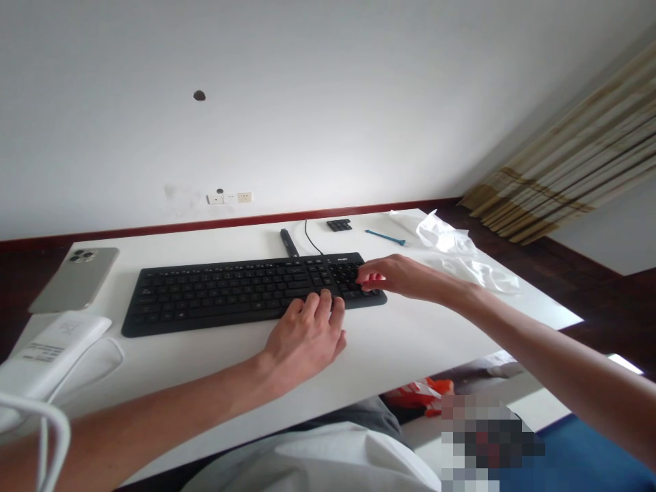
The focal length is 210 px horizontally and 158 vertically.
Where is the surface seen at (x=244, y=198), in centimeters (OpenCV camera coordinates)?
(-52.4, -39.8, 124.5)

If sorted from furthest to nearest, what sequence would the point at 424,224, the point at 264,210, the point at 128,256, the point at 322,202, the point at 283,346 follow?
1. the point at 322,202
2. the point at 264,210
3. the point at 424,224
4. the point at 128,256
5. the point at 283,346

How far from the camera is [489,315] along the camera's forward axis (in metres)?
0.30

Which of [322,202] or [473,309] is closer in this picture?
[473,309]

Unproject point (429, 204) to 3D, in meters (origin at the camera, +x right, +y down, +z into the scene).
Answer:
(0.981, -0.550, 2.373)

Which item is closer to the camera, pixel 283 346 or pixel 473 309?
pixel 283 346

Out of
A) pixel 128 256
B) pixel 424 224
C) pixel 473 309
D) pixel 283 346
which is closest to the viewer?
pixel 283 346

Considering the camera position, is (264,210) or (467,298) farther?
(264,210)

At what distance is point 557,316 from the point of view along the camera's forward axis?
0.50 meters

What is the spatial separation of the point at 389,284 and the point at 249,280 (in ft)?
0.75

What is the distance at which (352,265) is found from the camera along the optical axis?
1.474 ft

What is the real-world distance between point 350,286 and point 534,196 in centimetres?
208.6

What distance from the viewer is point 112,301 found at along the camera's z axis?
0.28 metres

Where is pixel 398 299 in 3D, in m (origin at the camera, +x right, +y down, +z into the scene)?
(0.122, 0.127, 0.420)

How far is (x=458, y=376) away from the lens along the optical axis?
1.05 m

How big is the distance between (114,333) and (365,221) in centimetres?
59.5

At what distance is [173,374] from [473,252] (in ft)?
2.24

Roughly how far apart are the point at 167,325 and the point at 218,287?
0.10 m

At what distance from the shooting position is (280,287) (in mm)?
363

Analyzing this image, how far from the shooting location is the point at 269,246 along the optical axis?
0.46 meters

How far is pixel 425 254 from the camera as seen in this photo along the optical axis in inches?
21.57

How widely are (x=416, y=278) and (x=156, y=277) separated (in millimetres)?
413

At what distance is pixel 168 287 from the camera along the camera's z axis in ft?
1.01
